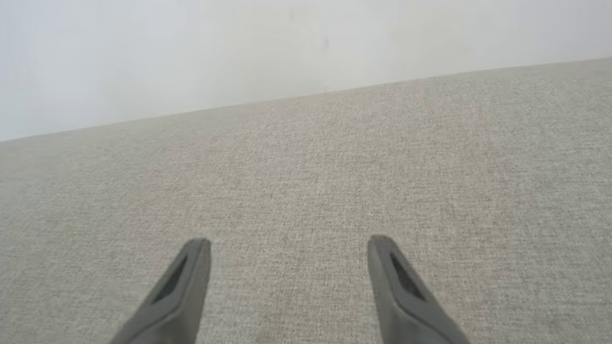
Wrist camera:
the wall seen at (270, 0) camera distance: 0.495 metres.
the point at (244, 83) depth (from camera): 0.550 metres.
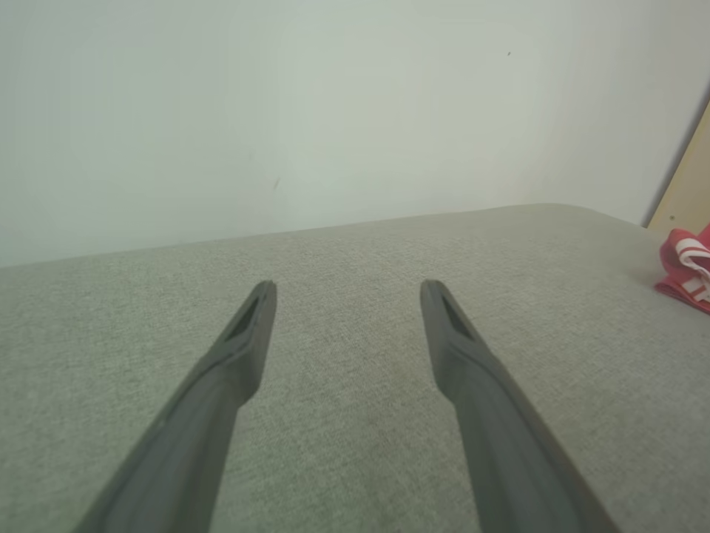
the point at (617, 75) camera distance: 0.762 metres.
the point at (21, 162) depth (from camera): 0.323 metres.
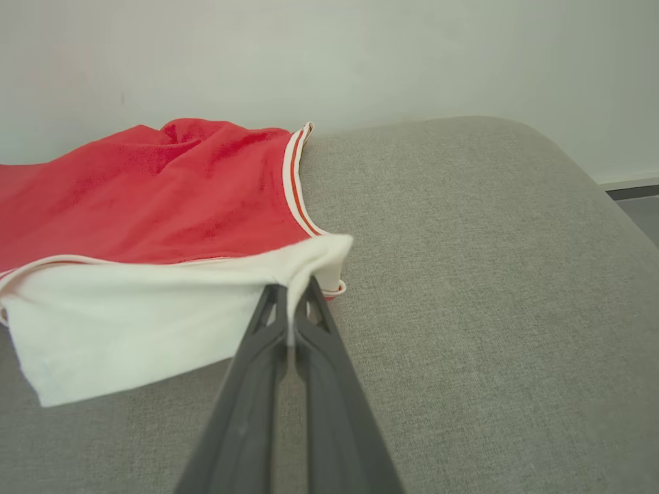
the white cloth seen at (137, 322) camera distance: 0.131 metres.
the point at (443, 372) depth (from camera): 0.191 metres.
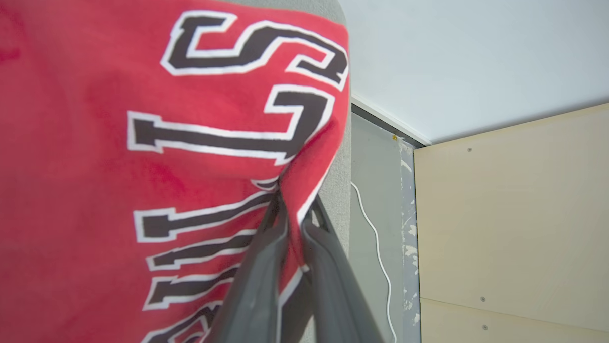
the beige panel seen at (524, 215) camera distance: 0.674 metres.
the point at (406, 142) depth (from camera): 0.948 metres.
